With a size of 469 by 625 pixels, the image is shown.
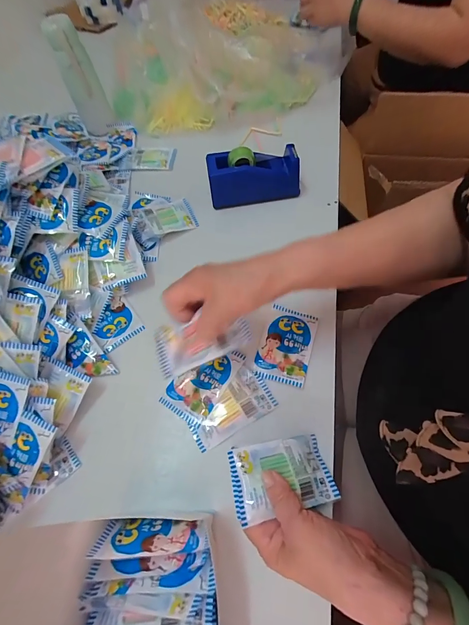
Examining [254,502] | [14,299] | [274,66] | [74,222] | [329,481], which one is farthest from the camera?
[274,66]

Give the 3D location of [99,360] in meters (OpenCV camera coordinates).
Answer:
(-0.174, 0.062, 0.402)

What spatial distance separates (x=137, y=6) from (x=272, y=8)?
0.38 metres

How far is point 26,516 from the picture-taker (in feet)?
1.06

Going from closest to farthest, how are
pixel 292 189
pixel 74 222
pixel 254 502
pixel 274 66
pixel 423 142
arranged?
pixel 254 502 → pixel 74 222 → pixel 292 189 → pixel 274 66 → pixel 423 142

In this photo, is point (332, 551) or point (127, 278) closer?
point (332, 551)

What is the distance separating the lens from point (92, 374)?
0.40m

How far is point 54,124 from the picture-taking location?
0.64 meters

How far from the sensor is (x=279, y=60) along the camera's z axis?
601 millimetres

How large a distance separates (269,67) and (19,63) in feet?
3.53

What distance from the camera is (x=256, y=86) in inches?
24.55

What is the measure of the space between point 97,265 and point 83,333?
100 millimetres

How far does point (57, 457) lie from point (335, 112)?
751 mm

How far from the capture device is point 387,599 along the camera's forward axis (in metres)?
0.22

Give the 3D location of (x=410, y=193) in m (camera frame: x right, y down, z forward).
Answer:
(0.293, -0.199, 0.519)

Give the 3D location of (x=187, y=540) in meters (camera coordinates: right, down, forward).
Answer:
(-0.041, 0.198, 0.270)

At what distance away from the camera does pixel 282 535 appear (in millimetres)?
263

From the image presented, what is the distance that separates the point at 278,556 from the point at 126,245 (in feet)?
1.33

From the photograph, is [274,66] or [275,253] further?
[274,66]

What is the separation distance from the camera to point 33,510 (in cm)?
32.7

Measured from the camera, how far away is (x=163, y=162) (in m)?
0.60

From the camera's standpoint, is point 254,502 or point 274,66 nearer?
point 254,502

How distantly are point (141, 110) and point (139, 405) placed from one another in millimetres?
581
